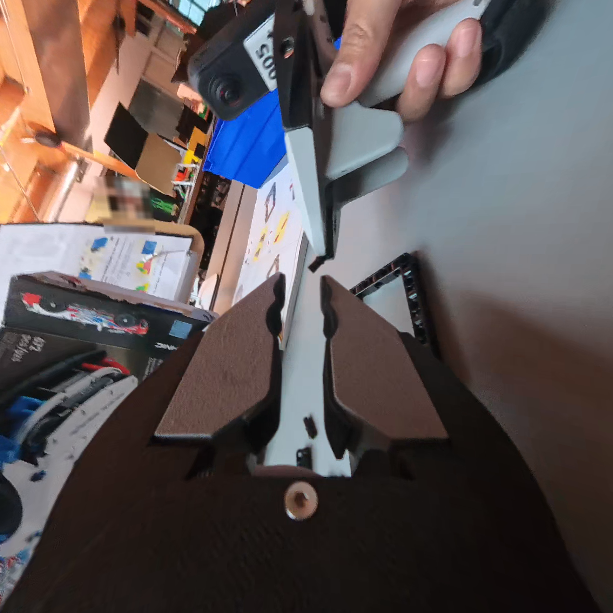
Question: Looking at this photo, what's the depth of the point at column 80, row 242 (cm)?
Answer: Around 55.6 centimetres

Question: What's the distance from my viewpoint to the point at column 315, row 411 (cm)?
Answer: Around 21.1 centimetres

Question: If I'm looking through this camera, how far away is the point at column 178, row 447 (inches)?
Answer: Around 2.5 inches

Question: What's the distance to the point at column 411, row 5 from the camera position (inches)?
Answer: Around 5.9 inches

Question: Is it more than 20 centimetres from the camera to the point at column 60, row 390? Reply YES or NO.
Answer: YES

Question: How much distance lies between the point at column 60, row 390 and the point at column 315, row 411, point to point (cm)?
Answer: Around 34.5 centimetres

